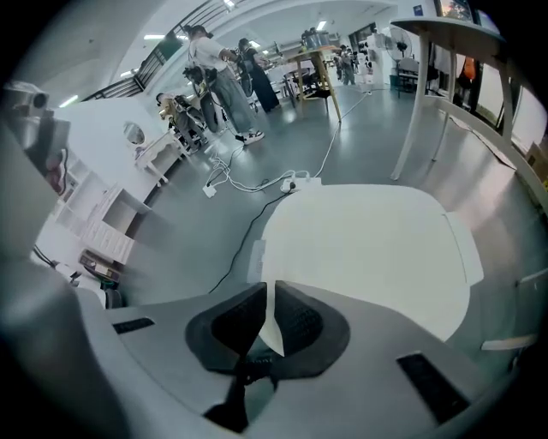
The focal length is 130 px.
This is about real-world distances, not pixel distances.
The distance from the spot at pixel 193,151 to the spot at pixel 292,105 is 235 cm.
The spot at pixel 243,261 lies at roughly 62 cm from the camera.
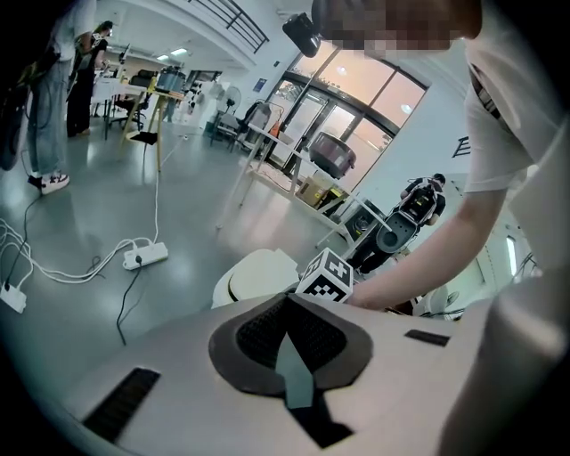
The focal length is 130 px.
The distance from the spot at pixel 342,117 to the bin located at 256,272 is 395 cm.
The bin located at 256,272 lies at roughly 39 cm from the camera.
